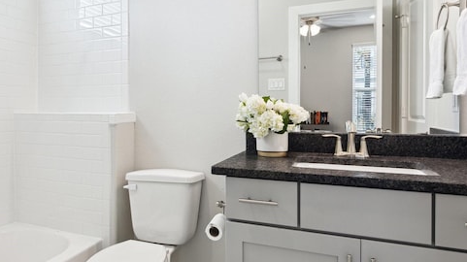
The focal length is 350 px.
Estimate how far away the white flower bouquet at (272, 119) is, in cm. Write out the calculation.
Endpoints: (237, 108), (308, 119)
True size ≈ 34.5 cm
Size in the image = √((308 − 237)² + (119 − 108)²) = 72 px
Depth = focal length × true size ÷ size in the image = 350 × 34.5 ÷ 72 = 167.7 cm
